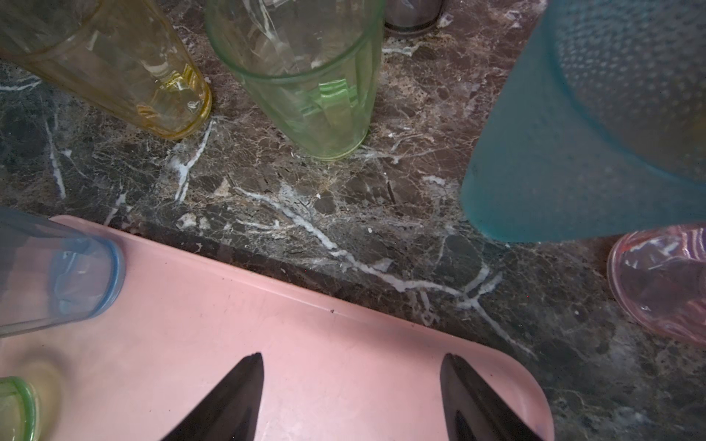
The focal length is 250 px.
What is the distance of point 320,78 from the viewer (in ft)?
0.336

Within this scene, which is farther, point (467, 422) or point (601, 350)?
point (601, 350)

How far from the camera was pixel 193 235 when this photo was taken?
0.194 meters

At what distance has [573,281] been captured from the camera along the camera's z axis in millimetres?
155

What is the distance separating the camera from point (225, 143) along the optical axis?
207mm

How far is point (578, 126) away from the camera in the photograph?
62 millimetres

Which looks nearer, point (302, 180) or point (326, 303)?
point (326, 303)

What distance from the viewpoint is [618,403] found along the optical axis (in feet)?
0.460

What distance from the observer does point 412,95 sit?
19.5 centimetres

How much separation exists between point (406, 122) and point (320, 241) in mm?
108

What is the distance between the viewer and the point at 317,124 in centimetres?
13.6

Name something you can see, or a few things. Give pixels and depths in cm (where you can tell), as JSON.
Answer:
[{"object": "pink tumbler", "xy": [661, 282]}, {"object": "frosted blue tumbler", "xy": [573, 153], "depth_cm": 6.7}]

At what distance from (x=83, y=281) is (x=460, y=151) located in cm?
27.2

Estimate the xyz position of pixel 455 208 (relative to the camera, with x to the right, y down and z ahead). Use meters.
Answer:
(0.074, -0.013, 0.174)

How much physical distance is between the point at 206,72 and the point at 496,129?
24.6cm

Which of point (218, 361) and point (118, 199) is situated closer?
point (218, 361)

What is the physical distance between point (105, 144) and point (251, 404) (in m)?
0.264

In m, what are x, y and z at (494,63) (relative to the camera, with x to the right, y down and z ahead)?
(0.112, -0.120, 0.192)
